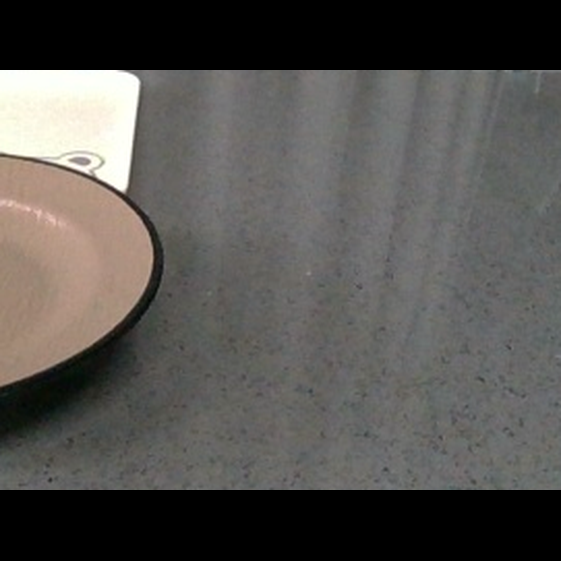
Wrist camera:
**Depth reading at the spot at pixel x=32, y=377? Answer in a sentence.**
Relative to the camera, the spot at pixel x=32, y=377 sits at a depth of 29 cm.

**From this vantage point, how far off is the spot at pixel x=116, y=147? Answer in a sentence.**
The distance between the lens and the spot at pixel x=116, y=147 is 59 cm.

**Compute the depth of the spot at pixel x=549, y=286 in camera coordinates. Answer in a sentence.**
The range from the camera to the spot at pixel x=549, y=286 is 49 cm.

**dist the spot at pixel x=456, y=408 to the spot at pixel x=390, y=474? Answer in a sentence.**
The estimated distance from the spot at pixel x=390, y=474 to the spot at pixel x=456, y=408 is 6 cm.

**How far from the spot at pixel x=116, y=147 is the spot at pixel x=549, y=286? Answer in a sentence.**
Between the spot at pixel x=549, y=286 and the spot at pixel x=116, y=147, the distance is 30 cm.

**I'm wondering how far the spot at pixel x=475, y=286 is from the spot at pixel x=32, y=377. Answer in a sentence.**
Between the spot at pixel x=32, y=377 and the spot at pixel x=475, y=286, the distance is 27 cm.

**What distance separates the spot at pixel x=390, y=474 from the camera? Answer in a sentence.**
The range from the camera to the spot at pixel x=390, y=474 is 34 cm.

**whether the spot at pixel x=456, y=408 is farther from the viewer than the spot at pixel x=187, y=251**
No.

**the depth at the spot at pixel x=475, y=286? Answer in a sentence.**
The spot at pixel x=475, y=286 is at a depth of 48 cm.

